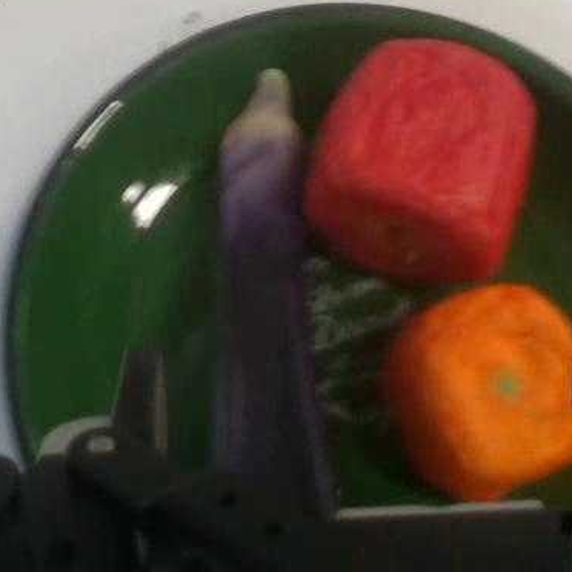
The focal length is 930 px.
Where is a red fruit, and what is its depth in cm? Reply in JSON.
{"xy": [423, 152], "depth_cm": 27.2}
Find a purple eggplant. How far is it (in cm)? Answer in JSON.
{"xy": [269, 422], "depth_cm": 26.7}
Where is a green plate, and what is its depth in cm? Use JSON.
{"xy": [116, 276], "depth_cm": 31.9}
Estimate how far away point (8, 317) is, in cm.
29.9
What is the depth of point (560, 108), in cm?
31.0
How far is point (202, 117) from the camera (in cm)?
32.9
